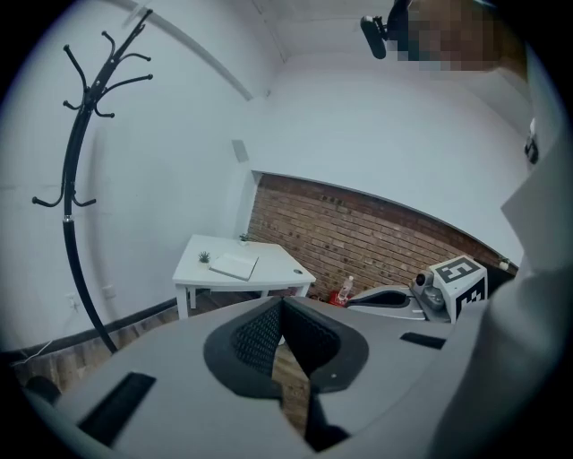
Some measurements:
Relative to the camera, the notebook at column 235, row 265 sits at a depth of 0.726 meters.
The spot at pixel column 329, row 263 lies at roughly 1.200 meters from the camera.
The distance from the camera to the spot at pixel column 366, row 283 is 1.076 meters.
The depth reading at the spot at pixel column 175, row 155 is 0.724 meters.
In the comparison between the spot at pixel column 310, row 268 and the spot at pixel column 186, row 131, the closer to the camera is the spot at pixel column 186, row 131.
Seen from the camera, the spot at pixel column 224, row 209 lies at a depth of 1.314 meters.
